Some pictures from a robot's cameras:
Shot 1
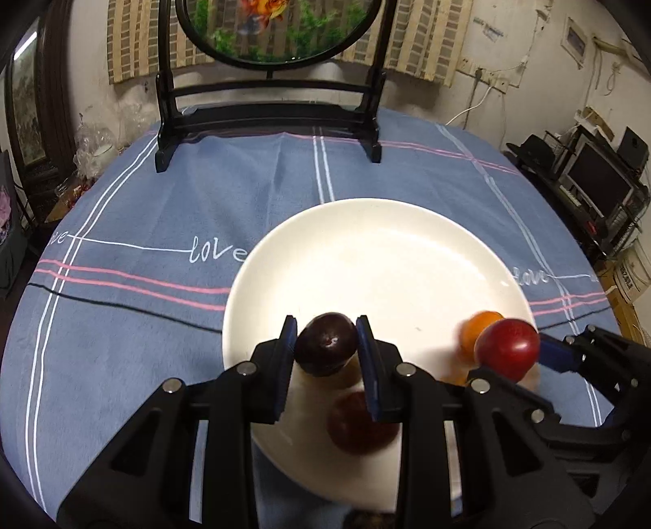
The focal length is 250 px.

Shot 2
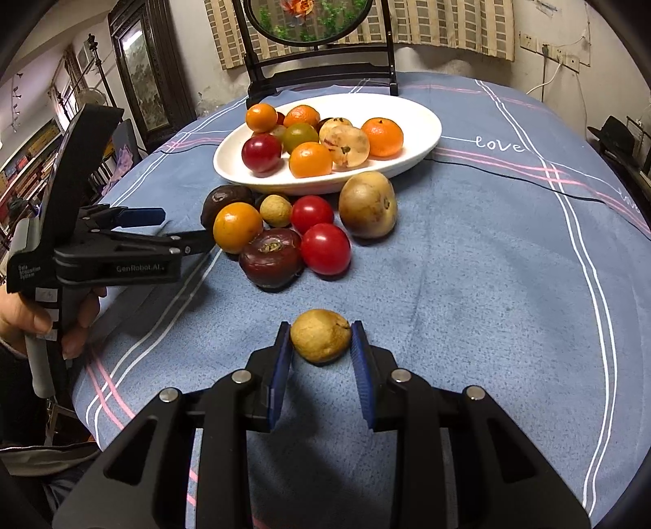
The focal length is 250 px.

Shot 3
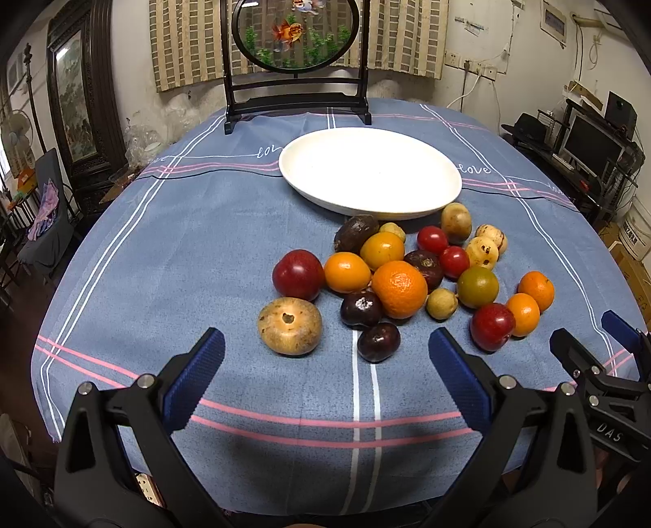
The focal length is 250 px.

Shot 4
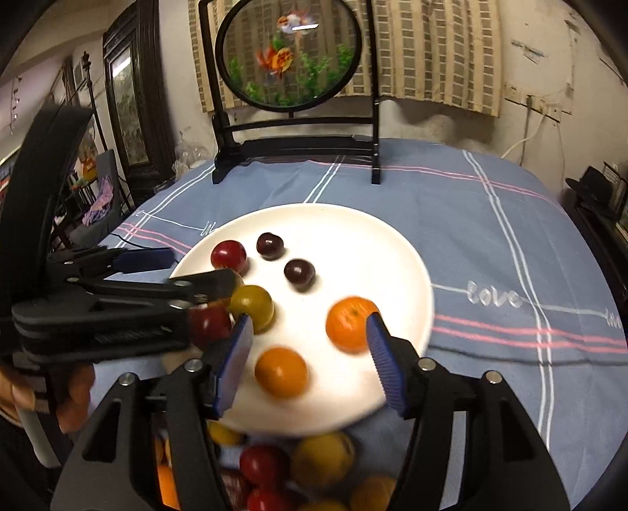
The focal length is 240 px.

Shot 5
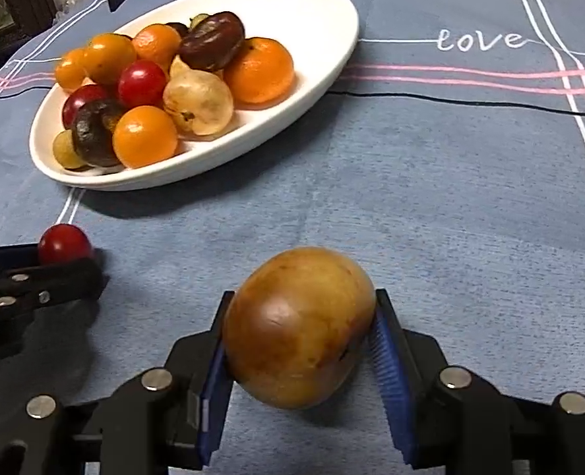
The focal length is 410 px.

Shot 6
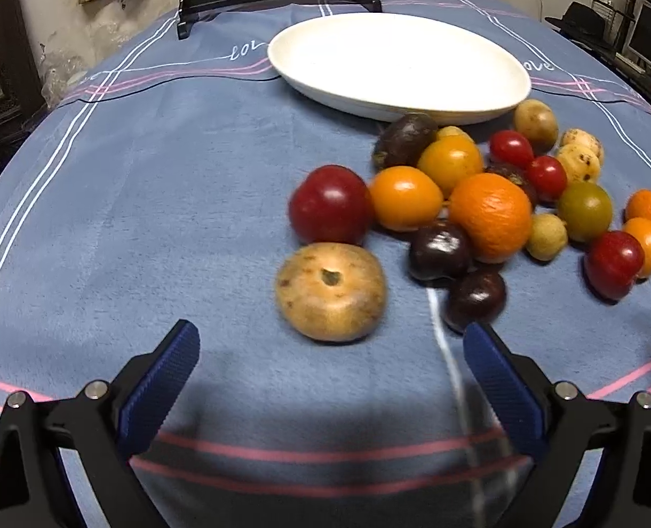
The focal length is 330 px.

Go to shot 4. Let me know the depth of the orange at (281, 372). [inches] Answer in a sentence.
The orange at (281, 372) sits about 5.7 inches away.
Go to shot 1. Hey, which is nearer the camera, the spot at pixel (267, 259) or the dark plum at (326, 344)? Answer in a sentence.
The dark plum at (326, 344) is closer to the camera.
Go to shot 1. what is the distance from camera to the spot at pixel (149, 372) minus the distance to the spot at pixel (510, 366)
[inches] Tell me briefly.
By about 1.7 inches.
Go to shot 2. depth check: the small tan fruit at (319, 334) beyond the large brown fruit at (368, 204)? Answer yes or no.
no
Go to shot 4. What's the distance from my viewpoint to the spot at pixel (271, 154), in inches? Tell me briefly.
19.5 inches or so.
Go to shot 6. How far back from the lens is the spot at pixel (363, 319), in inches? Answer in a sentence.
I'd say 4.9 inches.
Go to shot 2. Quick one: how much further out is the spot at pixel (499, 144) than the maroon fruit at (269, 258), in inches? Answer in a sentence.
The spot at pixel (499, 144) is farther by 3.0 inches.
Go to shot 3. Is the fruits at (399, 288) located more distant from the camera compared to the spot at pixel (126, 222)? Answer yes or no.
no
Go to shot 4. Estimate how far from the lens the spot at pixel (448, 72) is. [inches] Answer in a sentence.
It's roughly 22.6 inches from the lens.
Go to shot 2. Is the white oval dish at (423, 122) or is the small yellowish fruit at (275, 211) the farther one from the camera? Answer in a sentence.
The farther one is the white oval dish.
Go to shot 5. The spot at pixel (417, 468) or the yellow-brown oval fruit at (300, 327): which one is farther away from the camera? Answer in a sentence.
The more distant is the yellow-brown oval fruit at (300, 327).
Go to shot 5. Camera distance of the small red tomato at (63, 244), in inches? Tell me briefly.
Around 6.9 inches.
